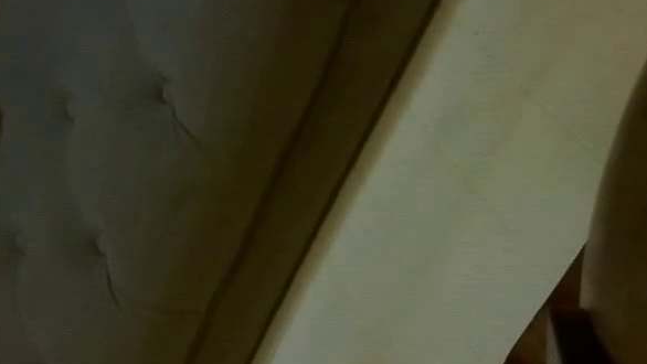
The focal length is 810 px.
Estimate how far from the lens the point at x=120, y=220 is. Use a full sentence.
Along the camera's viewing axis, the point at x=120, y=220 is 73.3 centimeters out.

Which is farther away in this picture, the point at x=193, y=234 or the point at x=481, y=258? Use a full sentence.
Of the point at x=193, y=234 and the point at x=481, y=258, the one farther from the camera is the point at x=193, y=234.

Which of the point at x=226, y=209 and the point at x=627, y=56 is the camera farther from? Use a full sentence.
Of the point at x=226, y=209 and the point at x=627, y=56, the more remote from the camera is the point at x=226, y=209.

